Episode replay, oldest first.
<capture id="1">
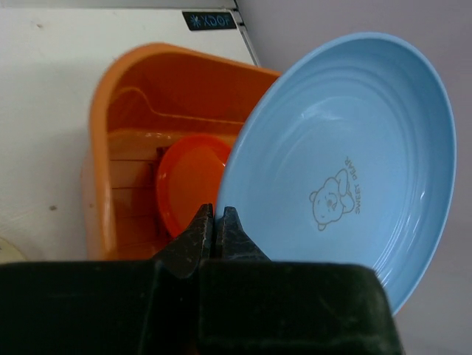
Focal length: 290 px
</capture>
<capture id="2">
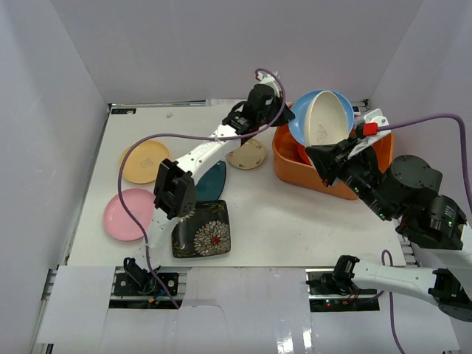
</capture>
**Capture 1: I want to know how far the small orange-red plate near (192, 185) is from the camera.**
13.0 inches

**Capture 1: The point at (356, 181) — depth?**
7.9 inches

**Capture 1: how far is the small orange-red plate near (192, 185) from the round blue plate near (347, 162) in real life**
7.3 inches

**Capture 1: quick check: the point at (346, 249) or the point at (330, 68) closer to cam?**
The point at (330, 68)

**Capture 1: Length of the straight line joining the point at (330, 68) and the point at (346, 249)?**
4.9 inches

